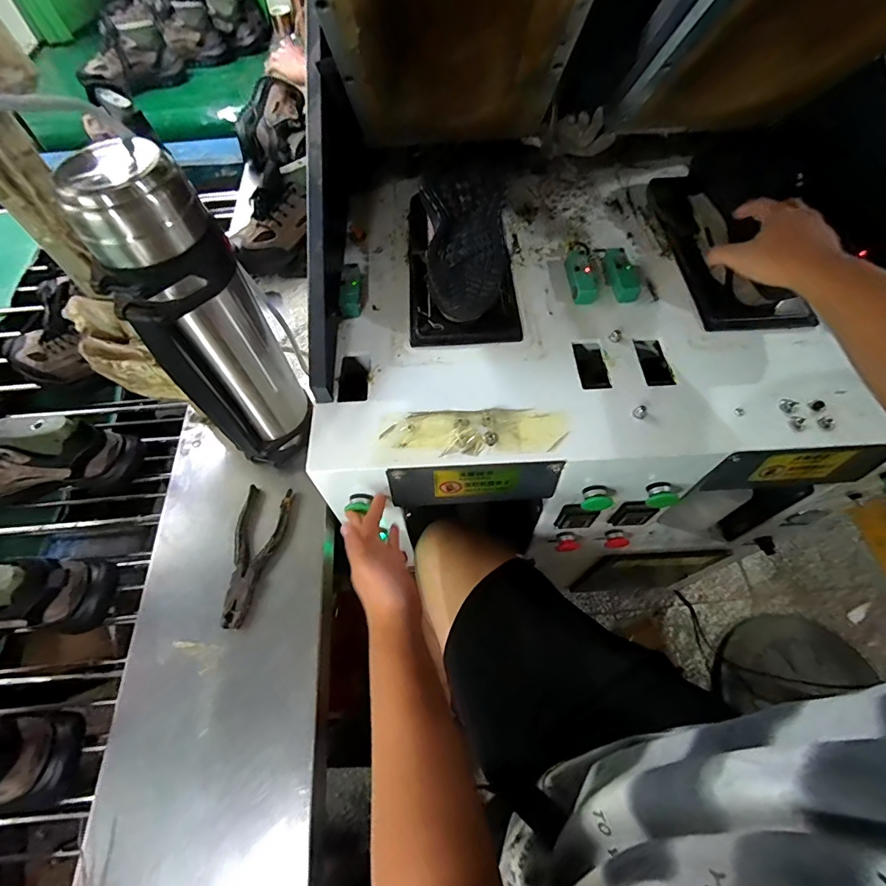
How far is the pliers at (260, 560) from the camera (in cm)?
59.2
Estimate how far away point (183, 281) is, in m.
0.46
